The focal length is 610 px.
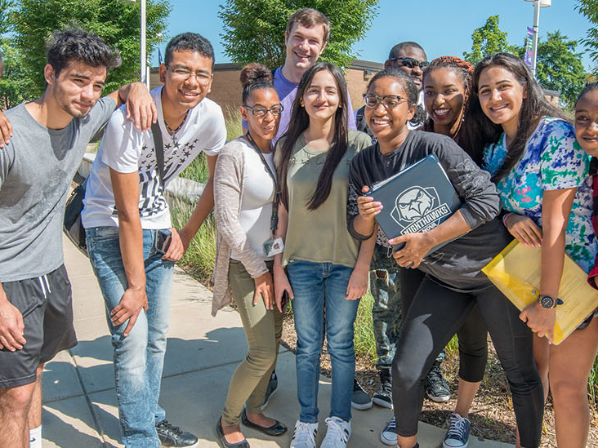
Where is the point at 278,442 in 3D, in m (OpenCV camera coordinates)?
(-0.11, 1.15, 3.22)

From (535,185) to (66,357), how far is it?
11.3 ft

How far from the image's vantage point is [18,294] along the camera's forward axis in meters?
2.47

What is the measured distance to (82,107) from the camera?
2492 millimetres

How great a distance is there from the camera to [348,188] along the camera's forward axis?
2836 mm

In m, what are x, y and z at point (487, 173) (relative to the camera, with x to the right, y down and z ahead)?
(0.79, -0.21, 2.56)

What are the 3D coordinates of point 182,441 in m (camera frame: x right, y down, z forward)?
(-0.60, 1.12, 3.18)

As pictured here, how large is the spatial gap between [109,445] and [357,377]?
1572mm

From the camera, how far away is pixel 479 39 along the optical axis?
26259mm

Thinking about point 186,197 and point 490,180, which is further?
point 186,197

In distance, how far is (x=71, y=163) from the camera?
8.47 feet

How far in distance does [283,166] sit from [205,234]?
398 centimetres

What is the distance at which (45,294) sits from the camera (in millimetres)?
2551

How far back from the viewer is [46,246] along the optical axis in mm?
2564

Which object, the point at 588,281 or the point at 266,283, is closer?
the point at 588,281

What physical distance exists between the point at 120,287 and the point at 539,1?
13.4 m

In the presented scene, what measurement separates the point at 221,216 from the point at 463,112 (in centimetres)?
125

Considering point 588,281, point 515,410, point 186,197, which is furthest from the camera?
point 186,197

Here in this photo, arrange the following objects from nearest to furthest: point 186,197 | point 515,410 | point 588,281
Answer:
point 588,281, point 515,410, point 186,197

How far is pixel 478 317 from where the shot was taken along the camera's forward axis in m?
3.03

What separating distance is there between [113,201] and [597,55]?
1237 cm

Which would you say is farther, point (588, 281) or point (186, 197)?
point (186, 197)

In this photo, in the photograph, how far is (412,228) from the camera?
8.51 ft
